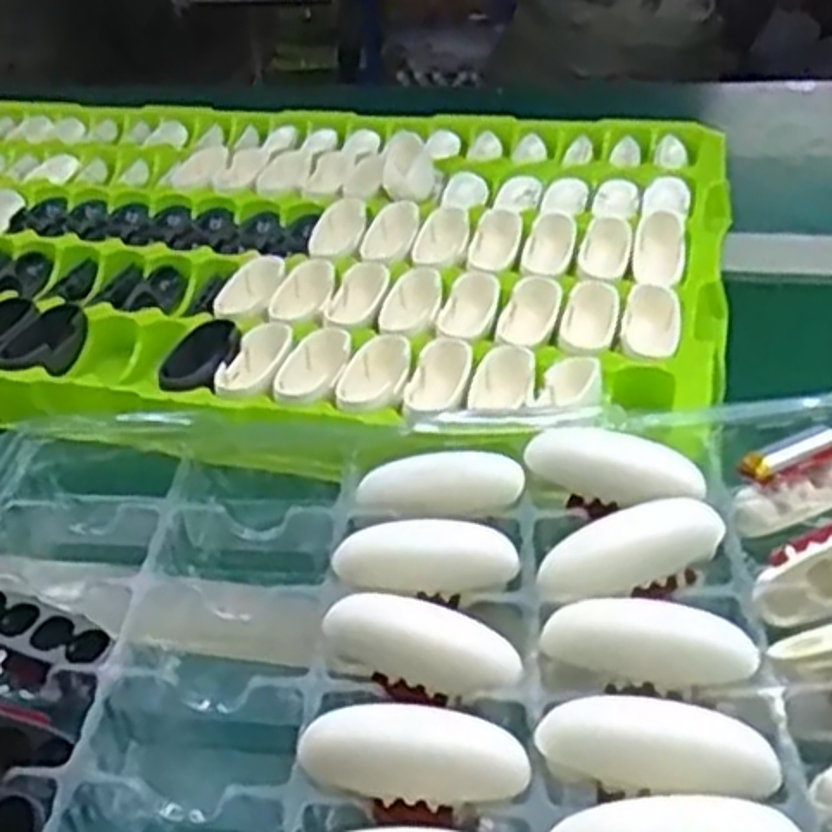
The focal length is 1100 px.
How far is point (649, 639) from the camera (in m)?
0.354
